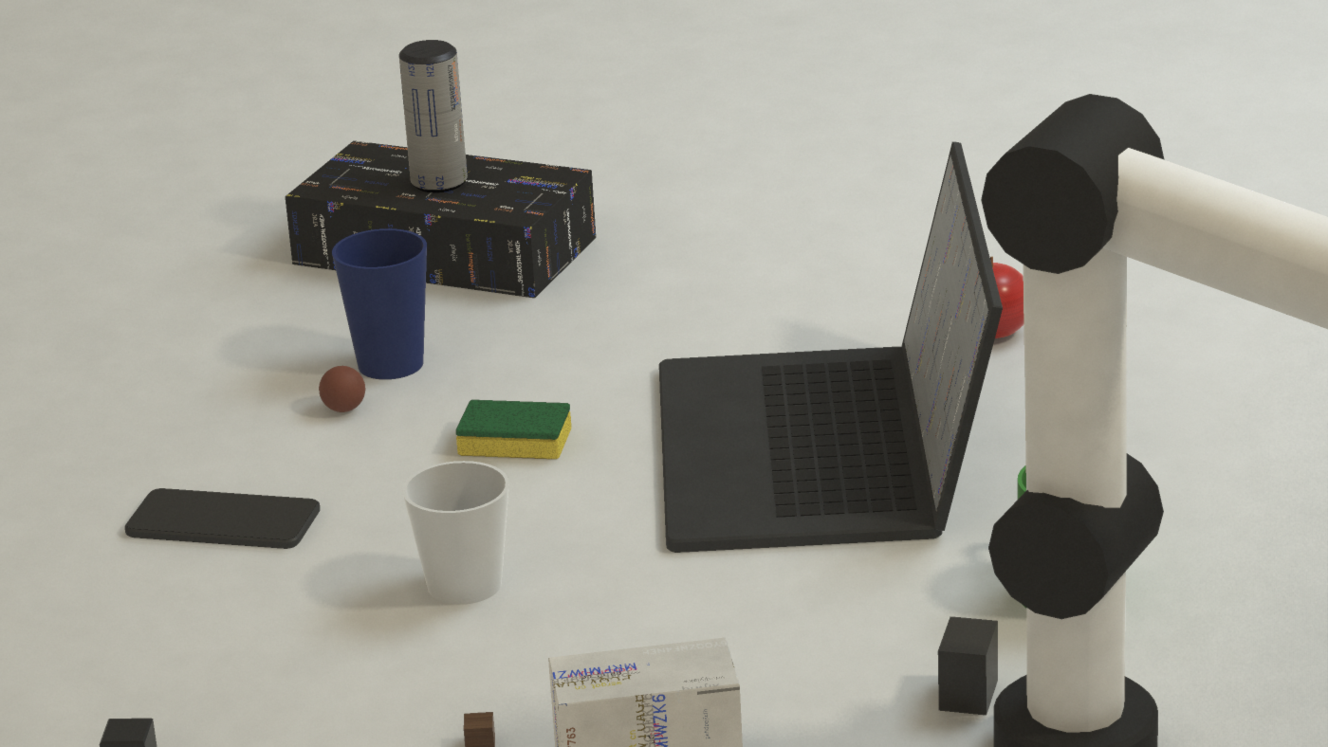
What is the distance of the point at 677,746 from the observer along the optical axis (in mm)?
2332

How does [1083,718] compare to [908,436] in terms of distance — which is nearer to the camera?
[1083,718]

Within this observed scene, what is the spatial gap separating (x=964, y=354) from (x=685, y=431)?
282 millimetres

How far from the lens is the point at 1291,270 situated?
2082 mm

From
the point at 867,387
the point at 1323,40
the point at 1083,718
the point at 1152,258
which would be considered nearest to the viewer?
the point at 1152,258

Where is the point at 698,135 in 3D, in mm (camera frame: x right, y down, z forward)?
(35, -240, 3382)

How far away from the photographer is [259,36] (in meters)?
3.692

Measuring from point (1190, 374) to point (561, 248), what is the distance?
0.605 metres

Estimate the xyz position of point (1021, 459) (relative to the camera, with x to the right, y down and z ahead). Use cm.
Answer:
(29.2, 7.0, 274.2)

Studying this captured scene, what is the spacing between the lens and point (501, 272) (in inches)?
120.55

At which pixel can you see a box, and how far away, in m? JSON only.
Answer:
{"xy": [461, 227], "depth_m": 3.057}

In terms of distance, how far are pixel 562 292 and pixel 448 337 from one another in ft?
0.425

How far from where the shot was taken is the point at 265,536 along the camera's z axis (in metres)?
2.675

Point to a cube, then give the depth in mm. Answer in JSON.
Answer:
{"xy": [479, 729], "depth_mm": 2385}

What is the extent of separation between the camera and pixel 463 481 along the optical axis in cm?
260.5

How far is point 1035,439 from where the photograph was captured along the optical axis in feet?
7.323

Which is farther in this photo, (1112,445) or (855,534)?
(855,534)

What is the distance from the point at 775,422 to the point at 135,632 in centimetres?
56.8

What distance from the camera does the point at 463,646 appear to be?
2526 mm
